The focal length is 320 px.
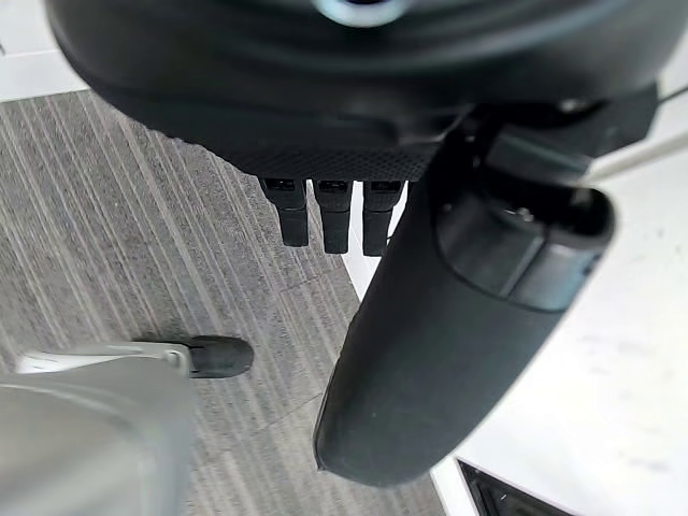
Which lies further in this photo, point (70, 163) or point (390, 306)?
point (70, 163)

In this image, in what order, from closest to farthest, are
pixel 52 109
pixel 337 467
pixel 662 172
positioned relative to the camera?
pixel 337 467 < pixel 662 172 < pixel 52 109

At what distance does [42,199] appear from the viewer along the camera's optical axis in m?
0.513

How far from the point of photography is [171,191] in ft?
1.946

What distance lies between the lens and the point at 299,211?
0.150 meters

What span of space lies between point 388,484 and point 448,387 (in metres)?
0.040

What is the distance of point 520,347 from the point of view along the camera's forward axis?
0.058m

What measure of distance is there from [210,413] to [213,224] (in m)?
0.344

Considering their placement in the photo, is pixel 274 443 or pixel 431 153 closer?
pixel 431 153

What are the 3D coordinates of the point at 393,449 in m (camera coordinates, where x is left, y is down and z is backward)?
(-0.008, 0.042, -0.076)

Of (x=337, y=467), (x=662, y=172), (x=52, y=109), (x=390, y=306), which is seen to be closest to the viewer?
(x=390, y=306)

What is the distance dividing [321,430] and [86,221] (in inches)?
25.44

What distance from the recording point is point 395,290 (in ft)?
0.197

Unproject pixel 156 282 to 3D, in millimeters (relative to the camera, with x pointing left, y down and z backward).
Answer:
(358, 17, -567)

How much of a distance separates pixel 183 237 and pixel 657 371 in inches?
26.72

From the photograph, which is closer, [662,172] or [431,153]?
[431,153]

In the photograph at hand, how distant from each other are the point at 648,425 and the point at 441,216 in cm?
38.8

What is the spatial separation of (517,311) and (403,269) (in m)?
0.020

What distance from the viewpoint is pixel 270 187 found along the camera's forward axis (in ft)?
0.409

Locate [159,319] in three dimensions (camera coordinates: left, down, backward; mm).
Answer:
(348, 82, -561)

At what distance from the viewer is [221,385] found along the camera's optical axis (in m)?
0.576

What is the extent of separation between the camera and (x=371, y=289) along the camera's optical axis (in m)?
0.067

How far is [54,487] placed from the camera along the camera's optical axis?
18.7 centimetres
